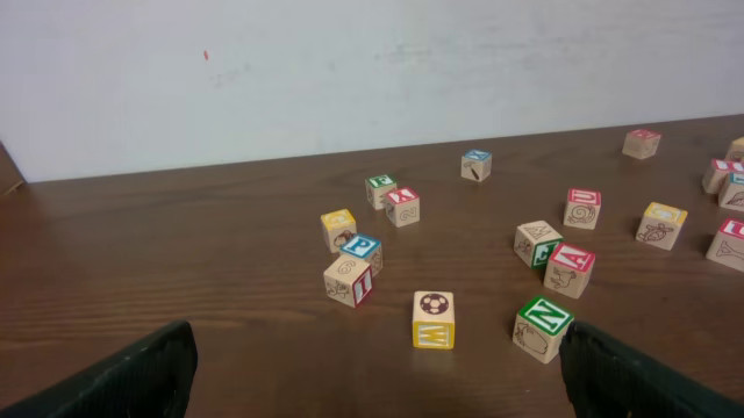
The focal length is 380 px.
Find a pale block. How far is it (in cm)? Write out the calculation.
Position in the image: (663, 221)
Edges: (654, 246), (668, 206)
Span in the image = √((668 - 654)² + (246 - 206)²) = 42 px
True span ≈ 4.0 cm
Depth = focal length · true span / span in the image = 380 · 4.0 / 42 = 36.2 cm
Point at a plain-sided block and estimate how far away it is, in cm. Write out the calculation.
Position in the image: (572, 260)
Edges: (561, 292), (576, 247)
Span in the image = √((576 - 561)² + (292 - 247)²) = 47 px
True span ≈ 4.0 cm
Depth = focal length · true span / span in the image = 380 · 4.0 / 47 = 32.3 cm
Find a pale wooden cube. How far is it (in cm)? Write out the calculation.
Position in the image: (433, 302)
Edges: (433, 292), (433, 348)
Span in the image = 348 - 292 = 56 px
True span ≈ 4.2 cm
Depth = focal length · true span / span in the image = 380 · 4.2 / 56 = 28.5 cm
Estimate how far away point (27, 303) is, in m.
0.365
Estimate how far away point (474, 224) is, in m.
0.416
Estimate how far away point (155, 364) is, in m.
0.080
